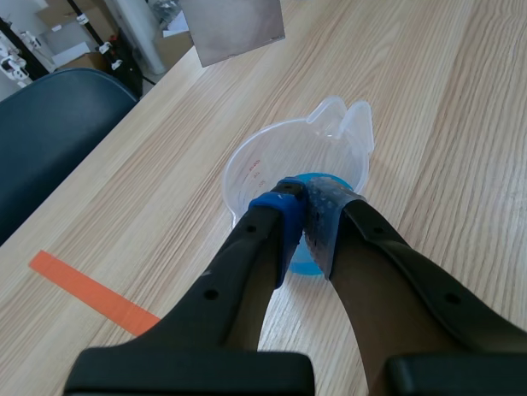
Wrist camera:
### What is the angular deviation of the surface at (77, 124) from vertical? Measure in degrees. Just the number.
29

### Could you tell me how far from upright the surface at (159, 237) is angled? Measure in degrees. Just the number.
90

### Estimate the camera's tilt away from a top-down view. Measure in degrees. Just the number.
41

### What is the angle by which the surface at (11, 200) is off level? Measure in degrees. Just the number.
71

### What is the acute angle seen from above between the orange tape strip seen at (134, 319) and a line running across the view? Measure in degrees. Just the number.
29

